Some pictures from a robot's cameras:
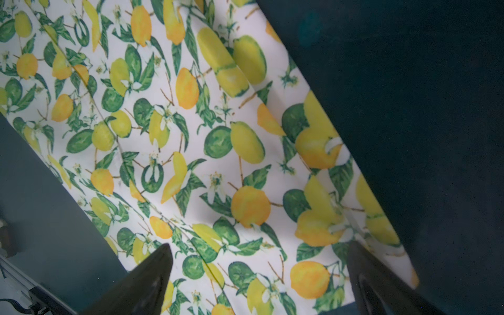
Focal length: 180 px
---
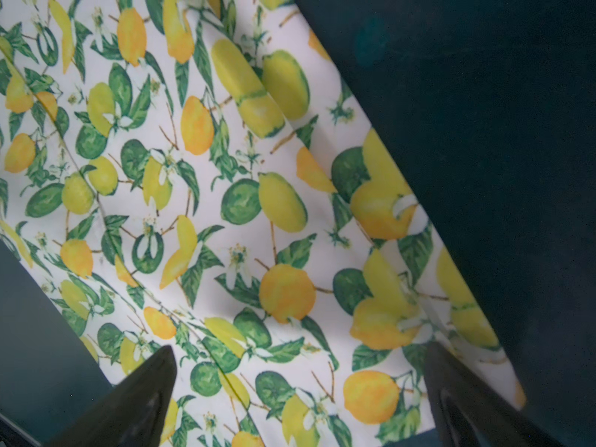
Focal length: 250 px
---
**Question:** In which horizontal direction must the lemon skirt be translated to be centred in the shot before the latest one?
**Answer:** Right

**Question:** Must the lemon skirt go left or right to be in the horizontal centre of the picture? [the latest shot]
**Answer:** Right

